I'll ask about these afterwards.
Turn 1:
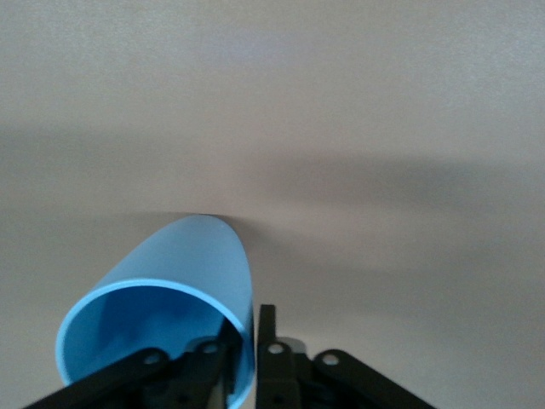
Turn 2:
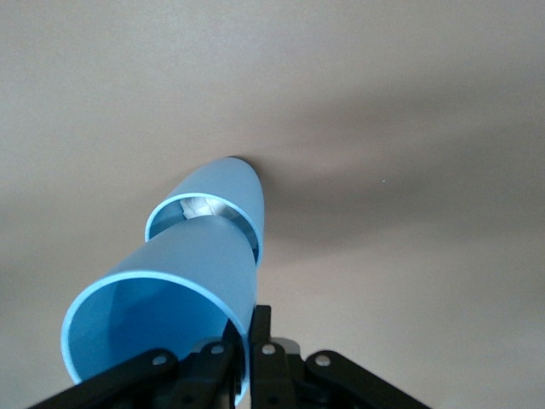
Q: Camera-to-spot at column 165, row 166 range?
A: 12 in
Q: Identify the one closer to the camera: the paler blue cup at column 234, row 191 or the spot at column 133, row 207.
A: the paler blue cup at column 234, row 191
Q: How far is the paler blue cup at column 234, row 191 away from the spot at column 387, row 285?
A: 9 in
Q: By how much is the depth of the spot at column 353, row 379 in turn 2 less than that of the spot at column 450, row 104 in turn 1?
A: 4 in
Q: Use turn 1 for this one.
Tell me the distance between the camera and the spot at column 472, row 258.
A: 9 in
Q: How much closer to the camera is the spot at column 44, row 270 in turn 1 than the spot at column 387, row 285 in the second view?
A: 4 in
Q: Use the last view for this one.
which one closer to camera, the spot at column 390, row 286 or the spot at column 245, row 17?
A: the spot at column 245, row 17
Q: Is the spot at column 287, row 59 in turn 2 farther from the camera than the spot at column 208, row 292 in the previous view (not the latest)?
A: yep
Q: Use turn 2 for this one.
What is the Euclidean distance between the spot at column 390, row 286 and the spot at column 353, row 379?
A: 11 in
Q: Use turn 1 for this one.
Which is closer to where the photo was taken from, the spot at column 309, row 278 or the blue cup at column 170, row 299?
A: the blue cup at column 170, row 299
